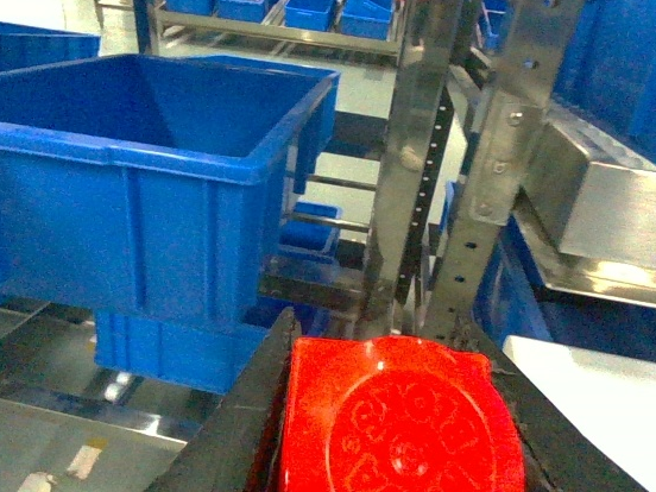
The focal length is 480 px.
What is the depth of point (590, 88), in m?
0.592
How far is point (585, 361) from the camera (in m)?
0.413
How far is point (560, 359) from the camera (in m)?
0.411
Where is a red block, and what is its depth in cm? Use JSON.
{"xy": [397, 428], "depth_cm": 6.4}
